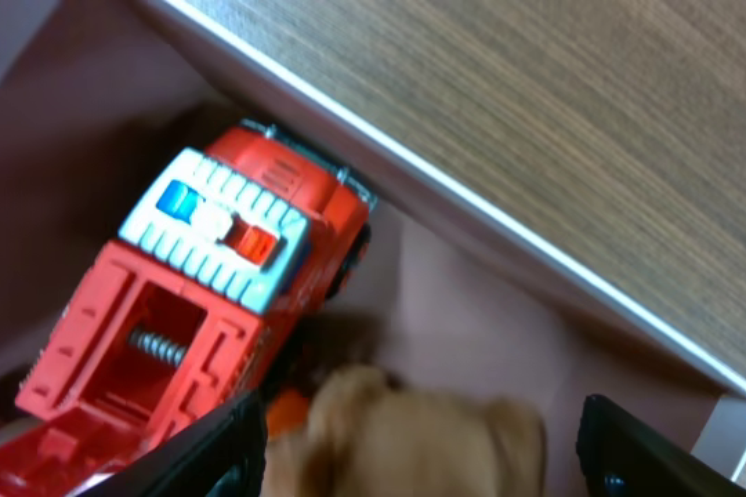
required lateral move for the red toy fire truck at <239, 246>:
Left.
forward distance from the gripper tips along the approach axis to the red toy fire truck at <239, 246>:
1.1 inches.
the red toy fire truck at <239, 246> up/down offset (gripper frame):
Up by 1.0 inches.
